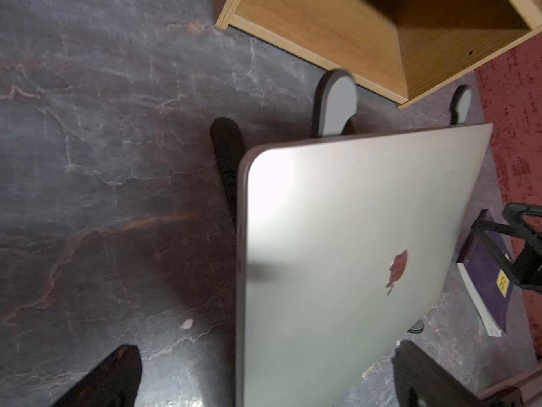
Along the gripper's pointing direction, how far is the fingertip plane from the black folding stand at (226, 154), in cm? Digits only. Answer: 16.3
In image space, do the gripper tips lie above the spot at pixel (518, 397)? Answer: yes
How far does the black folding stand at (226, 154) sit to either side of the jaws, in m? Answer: 0.035 left
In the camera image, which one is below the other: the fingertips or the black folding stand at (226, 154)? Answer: the fingertips
